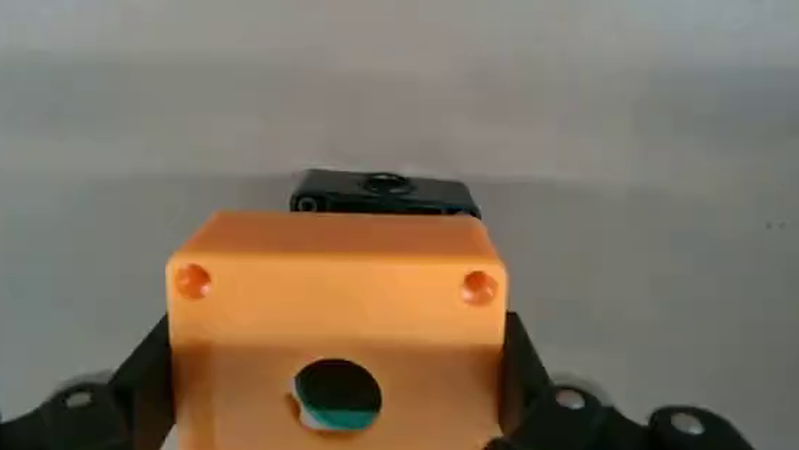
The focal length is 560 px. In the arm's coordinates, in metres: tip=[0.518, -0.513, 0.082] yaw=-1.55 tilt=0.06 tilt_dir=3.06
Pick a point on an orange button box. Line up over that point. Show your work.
Orange button box: pixel (338, 345)
Where the gripper would land: (345, 325)
Offset right in the image ≈ 0.000 m
Offset up in the image ≈ 0.011 m (measured in the arm's xy plane; from this camera angle, the point appears below the landing spot)
Image right, in the arm's axes = (cos(yaw), sin(yaw)) = (cos(-1.55), sin(-1.55)) = (0.021, -1.000)
Image up, in the arm's axes = (-sin(yaw), cos(yaw)) = (1.000, 0.021)
Move = offset right * image right + offset up * image up = 0.000 * (0.021, -1.000) + 0.011 * (1.000, 0.021) = (0.011, 0.000) m
Goal = tip + move = (0.518, -0.513) + (0.011, 0.000) = (0.529, -0.513) m
Distance to move = sqrt(0.011^2 + 0.000^2) = 0.011 m
Already lined up (within 0.02 m)? 0.011 < 0.02, so yes
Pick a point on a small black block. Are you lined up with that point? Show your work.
Small black block: pixel (385, 194)
Where the gripper would land: (345, 325)
Offset right in the image ≈ 0.010 m
Offset up in the image ≈ 0.022 m
Image right, in the arm's axes = (cos(yaw), sin(yaw)) = (cos(-1.55), sin(-1.55)) = (0.021, -1.000)
Image up, in the arm's axes = (-sin(yaw), cos(yaw)) = (1.000, 0.021)
Move = offset right * image right + offset up * image up = 0.010 * (0.021, -1.000) + 0.022 * (1.000, 0.021) = (0.022, -0.010) m
Goal = tip + move = (0.518, -0.513) + (0.022, -0.010) = (0.540, -0.523) m
Distance to move = sqrt(0.022^2 + (-0.010)^2) = 0.024 m
Lined up (within 0.02 m)? 0.024 >= 0.02, so no
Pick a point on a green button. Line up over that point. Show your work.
Green button: pixel (338, 416)
Where the gripper would land: (345, 325)
Offset right in the image ≈ 0.000 m
Offset up in the image ≈ -0.008 m
Image right, in the arm's axes = (cos(yaw), sin(yaw)) = (cos(-1.55), sin(-1.55)) = (0.021, -1.000)
Image up, in the arm's axes = (-sin(yaw), cos(yaw)) = (1.000, 0.021)
Move = offset right * image right + offset up * image up = 0.000 * (0.021, -1.000) + (-0.008) * (1.000, 0.021) = (-0.008, 0.000) m
Goal = tip + move = (0.518, -0.513) + (-0.008, 0.000) = (0.510, -0.513) m
Distance to move = sqrt((-0.008)^2 + 0.000^2) = 0.008 m
Already lined up (within 0.02 m)? 0.008 < 0.02, so yes
